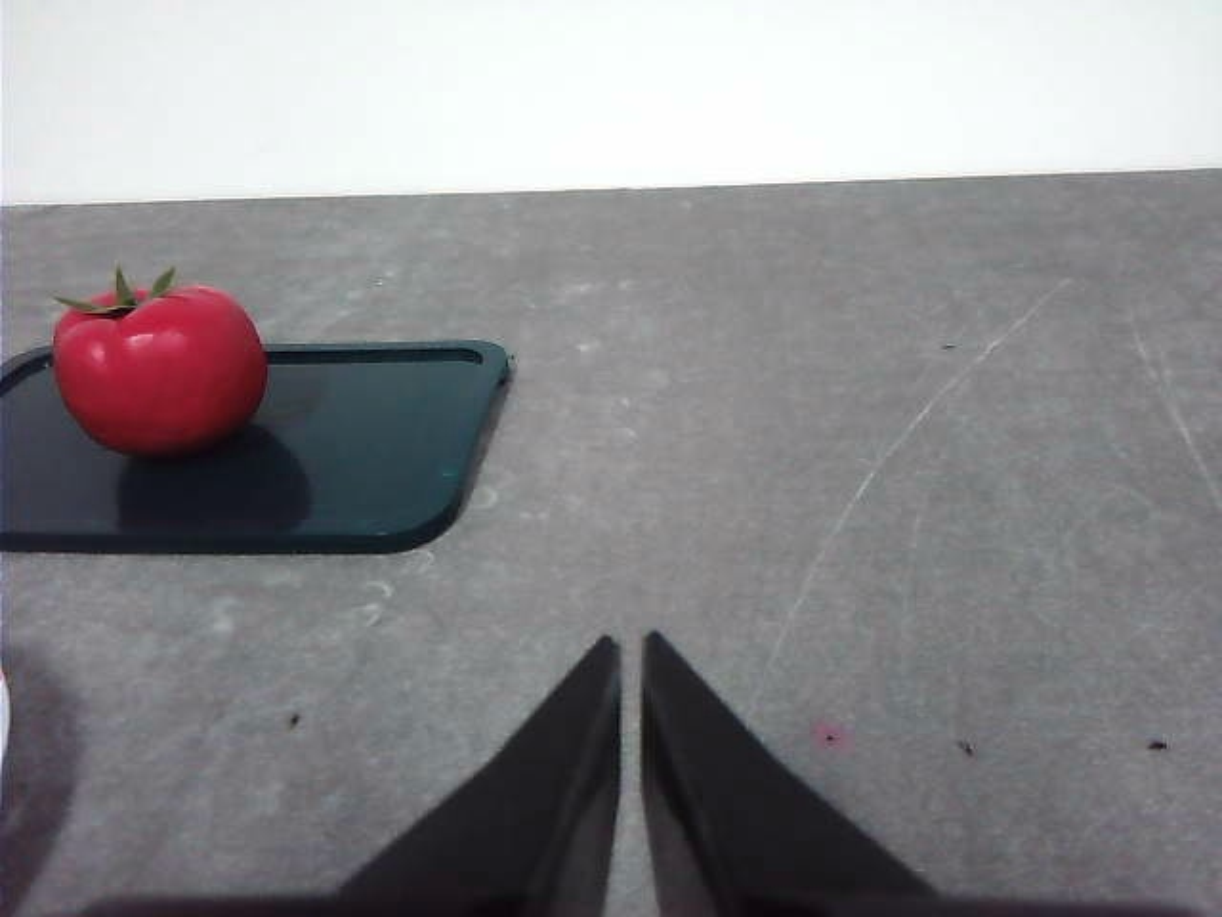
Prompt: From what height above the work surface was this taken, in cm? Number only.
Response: 20.7

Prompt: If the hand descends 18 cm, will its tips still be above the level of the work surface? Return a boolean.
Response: false

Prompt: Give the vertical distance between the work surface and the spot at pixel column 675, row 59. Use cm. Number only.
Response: 9.2

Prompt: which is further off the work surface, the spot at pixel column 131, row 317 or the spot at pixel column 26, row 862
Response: spot at pixel column 131, row 317

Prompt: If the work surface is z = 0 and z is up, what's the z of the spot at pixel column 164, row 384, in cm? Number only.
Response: 4.7

